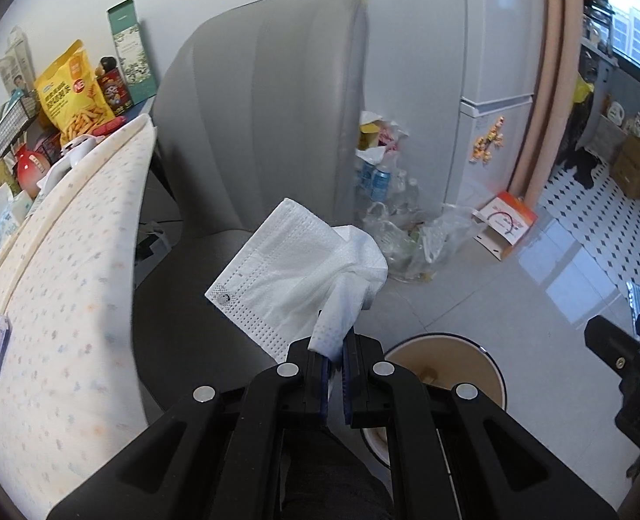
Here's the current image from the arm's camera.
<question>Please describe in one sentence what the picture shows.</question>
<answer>A black gripper holds a crumpled white face mask above a round bin, with a grey chair, a cloth-covered table and a white refrigerator-like cabinet nearby.</answer>
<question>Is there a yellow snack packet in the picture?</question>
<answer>Yes, there is.</answer>
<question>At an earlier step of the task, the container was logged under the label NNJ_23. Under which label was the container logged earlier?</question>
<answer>NNJ_23</answer>
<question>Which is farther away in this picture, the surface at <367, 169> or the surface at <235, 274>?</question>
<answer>The surface at <367, 169>, I'd say.</answer>
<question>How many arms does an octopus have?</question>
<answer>Eight arms</answer>
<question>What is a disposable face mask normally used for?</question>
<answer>It is worn over the nose and mouth to filter airborne particles and droplets.</answer>
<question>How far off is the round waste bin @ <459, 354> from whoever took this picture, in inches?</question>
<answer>Roughly 16.3 inches from the viewpoint.</answer>
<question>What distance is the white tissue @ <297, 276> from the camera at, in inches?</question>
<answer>4.7 inches from the camera.</answer>
